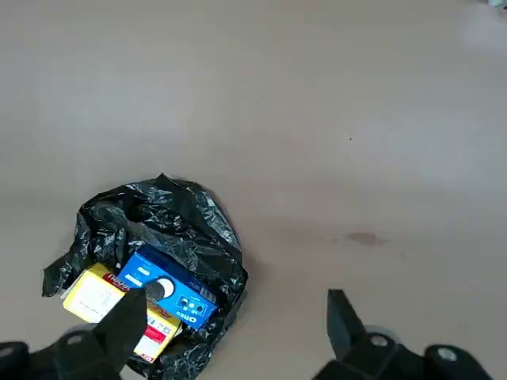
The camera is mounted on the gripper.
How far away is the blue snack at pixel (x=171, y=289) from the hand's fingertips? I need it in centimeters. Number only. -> 42.8
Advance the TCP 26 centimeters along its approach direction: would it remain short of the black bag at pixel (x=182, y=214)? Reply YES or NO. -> YES
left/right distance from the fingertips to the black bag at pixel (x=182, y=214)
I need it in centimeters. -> 11.3 to the left
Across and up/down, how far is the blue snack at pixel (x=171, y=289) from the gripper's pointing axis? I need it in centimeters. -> 14.6 to the left; 16.6 down
